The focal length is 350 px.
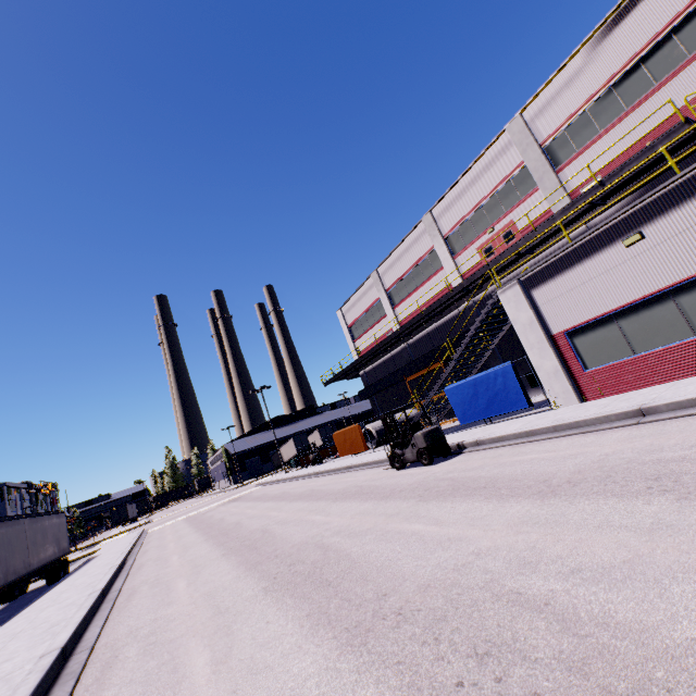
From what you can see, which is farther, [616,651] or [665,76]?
[665,76]

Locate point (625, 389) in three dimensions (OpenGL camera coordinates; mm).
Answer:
(8802, -1326, -11023)

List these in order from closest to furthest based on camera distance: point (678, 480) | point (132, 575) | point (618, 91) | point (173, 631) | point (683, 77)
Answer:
point (678, 480) < point (173, 631) < point (132, 575) < point (683, 77) < point (618, 91)

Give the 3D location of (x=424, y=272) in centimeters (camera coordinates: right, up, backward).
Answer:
(619, 610, -2808)

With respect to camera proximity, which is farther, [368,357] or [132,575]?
[368,357]

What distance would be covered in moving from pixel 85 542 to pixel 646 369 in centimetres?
8157

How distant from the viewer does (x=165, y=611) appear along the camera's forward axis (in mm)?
6883

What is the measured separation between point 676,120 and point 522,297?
1066cm

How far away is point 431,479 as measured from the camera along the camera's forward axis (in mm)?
9938

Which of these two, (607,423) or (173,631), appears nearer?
(173,631)

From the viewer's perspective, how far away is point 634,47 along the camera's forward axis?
1527cm

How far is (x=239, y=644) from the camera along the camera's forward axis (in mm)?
4457

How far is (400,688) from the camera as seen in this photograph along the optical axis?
2766 mm

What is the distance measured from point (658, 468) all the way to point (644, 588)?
9.97 ft

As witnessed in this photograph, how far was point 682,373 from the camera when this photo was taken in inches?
386

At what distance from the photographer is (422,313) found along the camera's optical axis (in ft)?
79.9

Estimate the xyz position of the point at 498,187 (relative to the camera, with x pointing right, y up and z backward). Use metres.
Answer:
(9.32, 9.92, -21.53)

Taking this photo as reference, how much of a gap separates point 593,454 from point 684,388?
11.8ft

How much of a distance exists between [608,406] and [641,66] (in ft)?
53.1

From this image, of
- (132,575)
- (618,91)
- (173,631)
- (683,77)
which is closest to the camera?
(173,631)

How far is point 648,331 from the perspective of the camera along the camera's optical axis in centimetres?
1038

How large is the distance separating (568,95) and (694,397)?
17856 mm

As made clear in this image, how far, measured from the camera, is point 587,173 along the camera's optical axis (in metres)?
17.5
